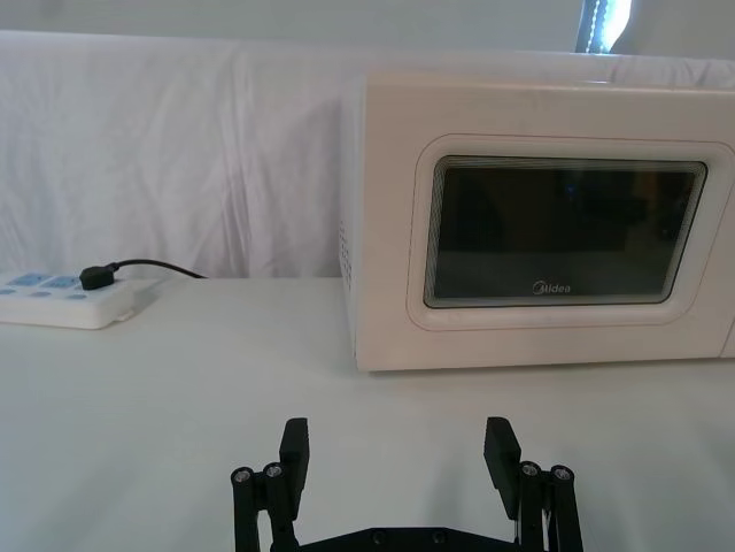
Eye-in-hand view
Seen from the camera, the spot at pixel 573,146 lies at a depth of 33 centimeters.
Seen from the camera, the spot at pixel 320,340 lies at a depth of 47 centimeters.
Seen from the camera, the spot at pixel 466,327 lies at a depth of 38 centimeters.
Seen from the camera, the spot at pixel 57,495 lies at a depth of 28 centimeters.
